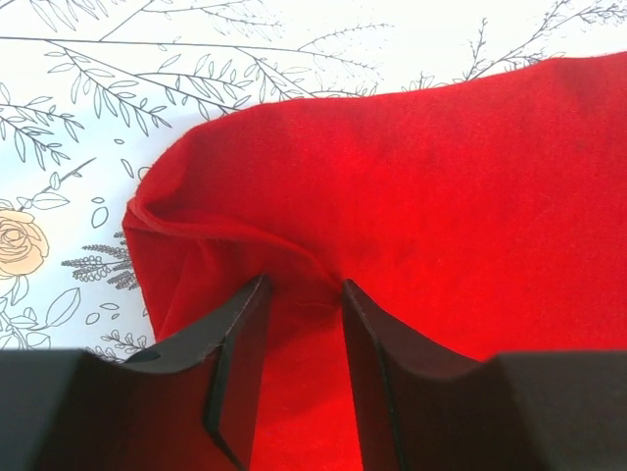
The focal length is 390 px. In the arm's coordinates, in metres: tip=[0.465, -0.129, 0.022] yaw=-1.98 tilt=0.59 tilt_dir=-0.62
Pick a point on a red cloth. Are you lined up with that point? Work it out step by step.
Red cloth: pixel (468, 201)
Where the gripper would land: (301, 283)
Error right in the image ≈ 0.065 m
Error up in the image ≈ 0.031 m
Image right, in the arm's axes = (cos(yaw), sin(yaw)) = (cos(-1.98), sin(-1.98)) = (-0.398, -0.917)
Image up, in the arm's axes = (-sin(yaw), cos(yaw)) = (0.917, -0.398)
Move = error right * image right + error up * image up = 0.065 * (-0.398, -0.917) + 0.031 * (0.917, -0.398) = (0.003, -0.072) m
Target = tip + move = (0.465, -0.129) + (0.003, -0.072) = (0.468, -0.201) m
Length of the move = sqrt(0.003^2 + (-0.072)^2) = 0.072 m
Lined up (within 0.02 m)? 0.072 >= 0.02, so no
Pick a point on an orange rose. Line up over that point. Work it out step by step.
Orange rose: pixel (23, 239)
Where the gripper would land: (301, 283)
Error right in the image ≈ -0.100 m
Error up in the image ≈ 0.020 m
Image right, in the arm's axes = (cos(yaw), sin(yaw)) = (cos(-1.98), sin(-1.98)) = (-0.398, -0.917)
Image up, in the arm's axes = (-sin(yaw), cos(yaw)) = (0.917, -0.398)
Move = error right * image right + error up * image up = -0.100 * (-0.398, -0.917) + 0.020 * (0.917, -0.398) = (0.058, 0.084) m
Target = tip + move = (0.465, -0.129) + (0.058, 0.084) = (0.523, -0.045) m
Length of the move = sqrt(0.058^2 + 0.084^2) = 0.102 m
Lined up already (within 0.02 m)? 0.102 >= 0.02, so no
